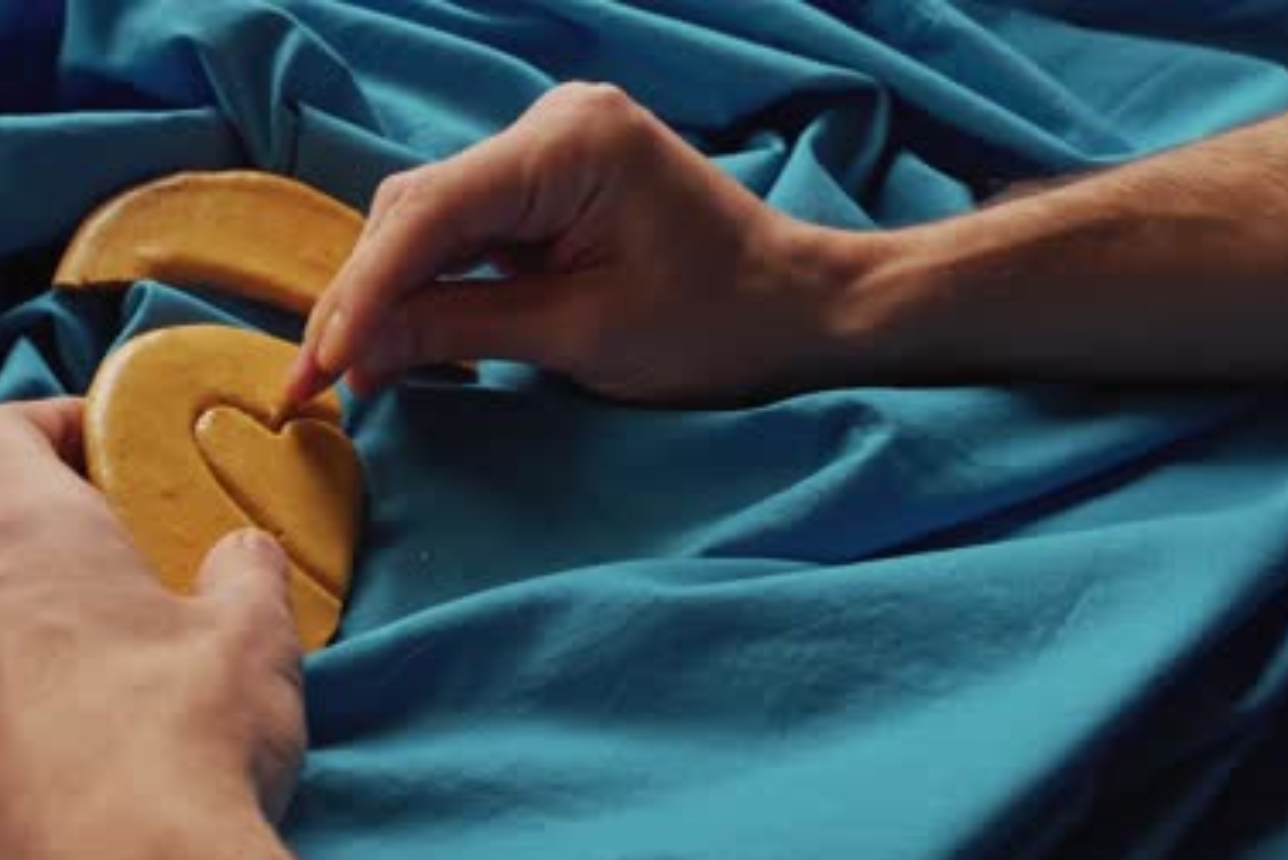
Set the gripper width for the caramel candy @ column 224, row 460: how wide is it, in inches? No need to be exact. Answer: About 4 in
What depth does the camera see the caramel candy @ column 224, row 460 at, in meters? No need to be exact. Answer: About 0.67 m
